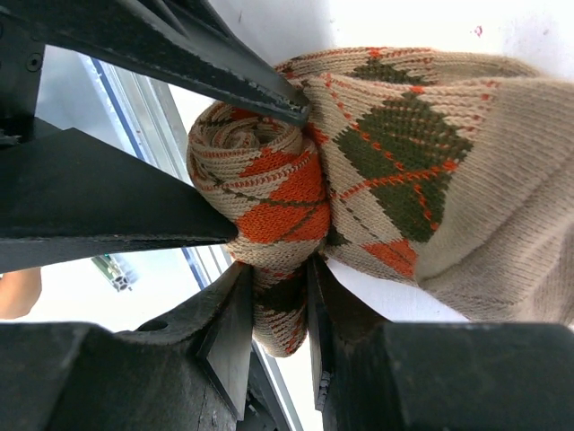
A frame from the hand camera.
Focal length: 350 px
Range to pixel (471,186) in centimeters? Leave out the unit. 6.8
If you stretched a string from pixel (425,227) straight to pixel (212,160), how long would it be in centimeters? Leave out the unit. 6.1
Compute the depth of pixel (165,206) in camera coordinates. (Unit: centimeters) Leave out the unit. 11.0
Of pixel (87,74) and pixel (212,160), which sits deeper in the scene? pixel (87,74)
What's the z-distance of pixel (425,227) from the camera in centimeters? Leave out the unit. 8.5
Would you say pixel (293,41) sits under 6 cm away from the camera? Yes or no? No
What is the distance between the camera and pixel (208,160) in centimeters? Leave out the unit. 10.2
